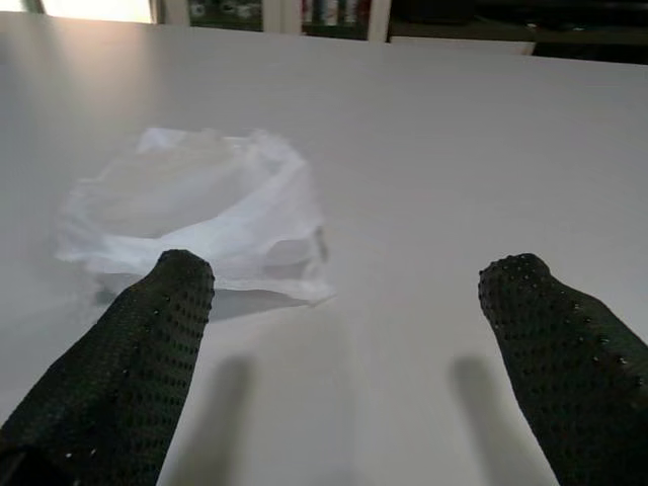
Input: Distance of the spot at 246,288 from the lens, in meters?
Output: 0.154 meters
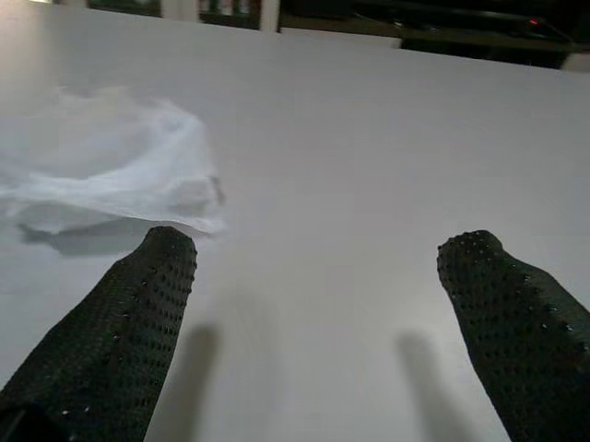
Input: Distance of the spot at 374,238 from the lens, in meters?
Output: 0.186 meters
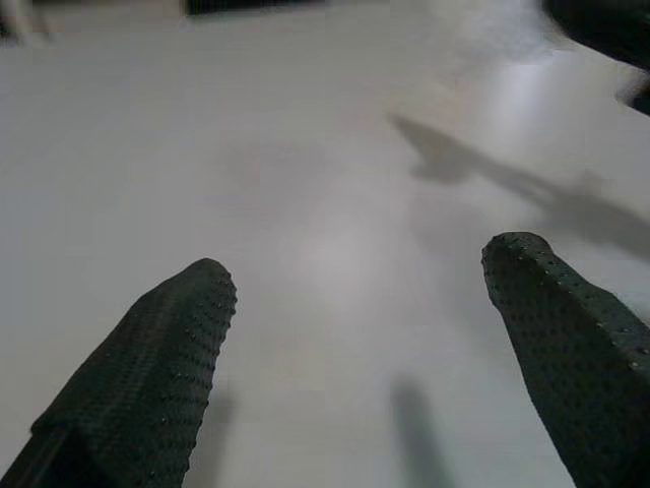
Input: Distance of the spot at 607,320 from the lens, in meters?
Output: 0.065 meters
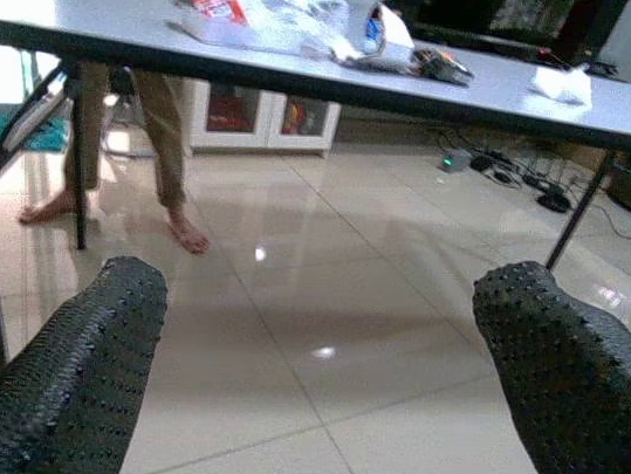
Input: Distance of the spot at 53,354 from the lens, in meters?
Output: 0.062 meters
